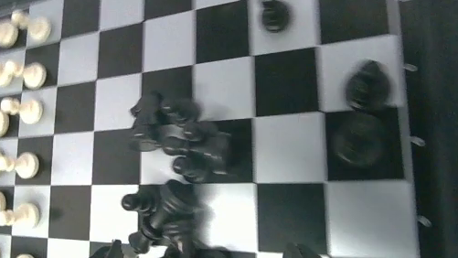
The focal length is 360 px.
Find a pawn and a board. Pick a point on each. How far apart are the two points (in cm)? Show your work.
Pawn: pixel (276, 11), depth ≈ 16.9 cm
Board: pixel (169, 25), depth ≈ 20.1 cm
Offset across the image ≈ 5.3 cm
Depth offset = 20.1 - 16.9 = 3.2 cm
Total distance = sqrt(offset across the image^2 + depth offset^2) = sqrt(5.3^2 + 3.2^2) = 6.2 cm
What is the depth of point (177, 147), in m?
0.171
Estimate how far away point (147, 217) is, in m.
0.178
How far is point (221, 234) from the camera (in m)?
0.172
